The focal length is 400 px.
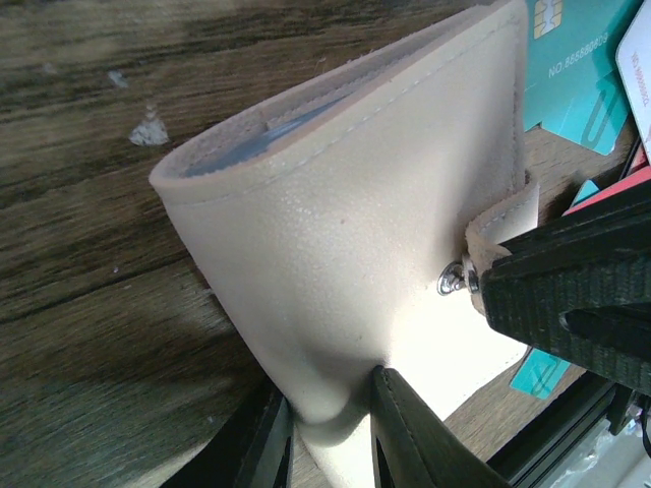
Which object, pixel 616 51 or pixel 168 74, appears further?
pixel 616 51

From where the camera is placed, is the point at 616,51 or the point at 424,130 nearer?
the point at 424,130

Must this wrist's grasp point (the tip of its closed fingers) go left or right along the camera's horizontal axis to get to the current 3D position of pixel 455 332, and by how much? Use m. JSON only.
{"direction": "right", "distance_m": 0.033}

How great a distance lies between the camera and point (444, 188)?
80 mm

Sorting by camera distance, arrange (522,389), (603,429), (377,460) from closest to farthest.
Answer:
1. (377,460)
2. (522,389)
3. (603,429)

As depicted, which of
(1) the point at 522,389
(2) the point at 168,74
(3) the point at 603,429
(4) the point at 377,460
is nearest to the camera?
(2) the point at 168,74

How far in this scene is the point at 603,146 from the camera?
142mm

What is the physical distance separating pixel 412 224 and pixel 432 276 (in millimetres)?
17

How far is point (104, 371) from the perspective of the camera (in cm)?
6.9

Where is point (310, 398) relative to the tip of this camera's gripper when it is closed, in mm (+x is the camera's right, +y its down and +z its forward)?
(-4, -4, -14)

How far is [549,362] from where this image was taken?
0.198m

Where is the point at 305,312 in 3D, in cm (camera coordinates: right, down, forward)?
(-0.4, 1.1, 6.9)

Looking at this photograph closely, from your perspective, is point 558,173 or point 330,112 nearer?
point 330,112

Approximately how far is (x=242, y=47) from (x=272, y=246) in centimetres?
3.2

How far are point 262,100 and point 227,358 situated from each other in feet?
0.171

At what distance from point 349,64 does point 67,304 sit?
0.062m

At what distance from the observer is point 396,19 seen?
75 millimetres

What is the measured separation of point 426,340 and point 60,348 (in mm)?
77

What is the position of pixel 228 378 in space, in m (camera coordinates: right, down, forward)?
(-0.022, 0.028, 0.086)

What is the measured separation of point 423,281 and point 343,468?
2.11 inches

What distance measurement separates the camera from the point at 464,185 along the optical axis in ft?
0.275

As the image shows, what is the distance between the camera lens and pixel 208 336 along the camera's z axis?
0.258 ft

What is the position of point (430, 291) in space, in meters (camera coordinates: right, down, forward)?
(0.023, 0.010, 0.092)

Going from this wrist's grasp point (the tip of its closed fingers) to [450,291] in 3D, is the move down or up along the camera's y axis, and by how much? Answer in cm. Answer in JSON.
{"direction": "up", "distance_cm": 2.4}

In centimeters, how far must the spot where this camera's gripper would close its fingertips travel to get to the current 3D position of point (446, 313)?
3.4

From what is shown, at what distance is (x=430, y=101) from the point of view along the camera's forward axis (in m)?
0.069

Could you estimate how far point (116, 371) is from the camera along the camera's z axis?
0.071 meters
